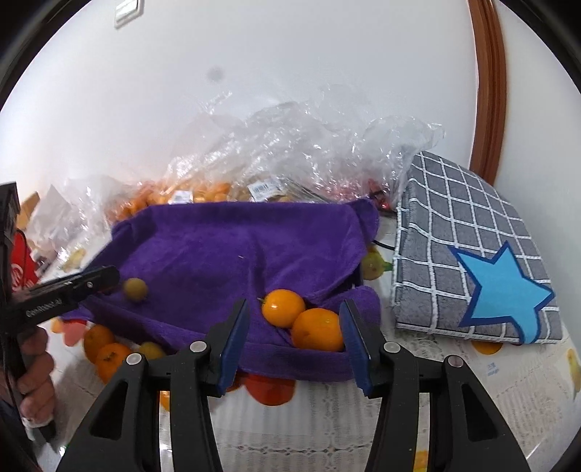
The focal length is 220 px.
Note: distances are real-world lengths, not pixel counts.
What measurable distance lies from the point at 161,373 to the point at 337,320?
11.9 cm

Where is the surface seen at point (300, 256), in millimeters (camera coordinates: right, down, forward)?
(7, 11, 252)

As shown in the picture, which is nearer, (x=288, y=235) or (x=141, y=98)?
(x=288, y=235)

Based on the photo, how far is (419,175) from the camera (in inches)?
11.09

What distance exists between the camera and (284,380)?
144mm

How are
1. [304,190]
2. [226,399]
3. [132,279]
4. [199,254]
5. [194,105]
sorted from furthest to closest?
[194,105] > [304,190] > [199,254] > [132,279] > [226,399]

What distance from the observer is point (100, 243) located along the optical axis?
30.6 centimetres

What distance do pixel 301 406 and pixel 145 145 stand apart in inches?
22.33

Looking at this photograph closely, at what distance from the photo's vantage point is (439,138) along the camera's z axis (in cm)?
28.9

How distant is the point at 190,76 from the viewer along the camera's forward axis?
1.051 ft

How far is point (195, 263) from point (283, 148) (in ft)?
0.77

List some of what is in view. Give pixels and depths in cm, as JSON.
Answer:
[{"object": "blue star", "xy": [472, 261], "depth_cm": 19.7}, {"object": "towel", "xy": [232, 247], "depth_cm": 27.2}, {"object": "red fruit", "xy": [269, 390], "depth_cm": 13.7}]

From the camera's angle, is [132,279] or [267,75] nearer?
[132,279]

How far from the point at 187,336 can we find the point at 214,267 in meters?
0.12

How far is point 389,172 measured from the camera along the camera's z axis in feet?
0.88

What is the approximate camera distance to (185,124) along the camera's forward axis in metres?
0.38

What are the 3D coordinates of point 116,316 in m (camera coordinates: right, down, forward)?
(-0.160, 0.063, 0.148)

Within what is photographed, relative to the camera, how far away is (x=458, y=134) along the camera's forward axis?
36.5cm
